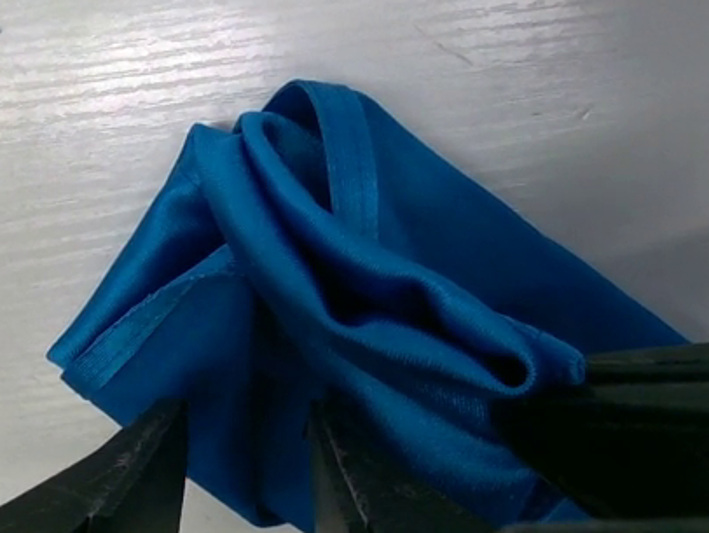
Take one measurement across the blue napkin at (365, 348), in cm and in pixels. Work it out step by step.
Physical span ≈ 9.4 cm
Edge pixels: (242, 512), (486, 190)
Span in pixels = √((486 - 242)² + (512 - 190)²) = 404 px
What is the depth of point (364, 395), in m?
0.126
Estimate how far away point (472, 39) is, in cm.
14.3
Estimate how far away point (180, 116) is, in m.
0.152
